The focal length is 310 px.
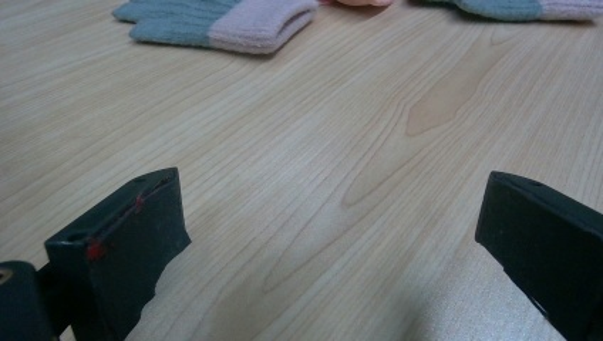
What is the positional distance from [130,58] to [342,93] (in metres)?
0.154

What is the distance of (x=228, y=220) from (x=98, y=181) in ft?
0.229

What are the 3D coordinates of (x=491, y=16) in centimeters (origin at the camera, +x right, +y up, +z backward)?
(15.4, 12.6, -24.9)

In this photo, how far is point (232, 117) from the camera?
17.8cm

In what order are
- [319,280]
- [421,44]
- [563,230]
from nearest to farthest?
[563,230] → [319,280] → [421,44]

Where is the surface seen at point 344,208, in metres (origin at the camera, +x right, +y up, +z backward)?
(0.019, -0.017, -0.138)

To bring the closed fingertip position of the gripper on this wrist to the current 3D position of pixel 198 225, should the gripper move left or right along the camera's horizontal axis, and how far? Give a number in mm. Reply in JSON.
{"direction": "left", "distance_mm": 54}

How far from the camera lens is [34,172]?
0.152 metres

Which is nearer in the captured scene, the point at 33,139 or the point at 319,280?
the point at 319,280

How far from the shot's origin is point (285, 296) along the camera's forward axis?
0.114 m

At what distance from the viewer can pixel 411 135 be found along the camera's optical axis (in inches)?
6.61

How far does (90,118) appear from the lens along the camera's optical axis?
17.8 centimetres

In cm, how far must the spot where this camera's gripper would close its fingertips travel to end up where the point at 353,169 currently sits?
4.3

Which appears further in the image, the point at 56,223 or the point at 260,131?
the point at 260,131

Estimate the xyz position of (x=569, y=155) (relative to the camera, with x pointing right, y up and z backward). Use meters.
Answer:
(0.139, 0.008, -0.158)

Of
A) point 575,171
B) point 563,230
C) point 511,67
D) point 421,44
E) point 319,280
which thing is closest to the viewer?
point 563,230

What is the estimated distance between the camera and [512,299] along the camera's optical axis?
11.3 centimetres

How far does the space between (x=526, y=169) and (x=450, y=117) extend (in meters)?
0.047

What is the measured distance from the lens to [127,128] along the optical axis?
0.566 feet

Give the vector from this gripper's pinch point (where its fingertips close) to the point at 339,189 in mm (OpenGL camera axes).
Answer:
(8, -1, -31)

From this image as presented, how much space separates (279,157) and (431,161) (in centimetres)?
7.7

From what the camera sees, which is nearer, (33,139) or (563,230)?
(563,230)

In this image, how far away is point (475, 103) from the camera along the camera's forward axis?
186 millimetres

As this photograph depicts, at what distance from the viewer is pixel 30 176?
5.91 inches

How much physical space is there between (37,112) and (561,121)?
1.002ft

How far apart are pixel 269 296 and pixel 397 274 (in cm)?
4.9

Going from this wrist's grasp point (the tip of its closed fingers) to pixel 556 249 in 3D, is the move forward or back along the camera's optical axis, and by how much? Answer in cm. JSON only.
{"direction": "back", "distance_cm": 4.8}
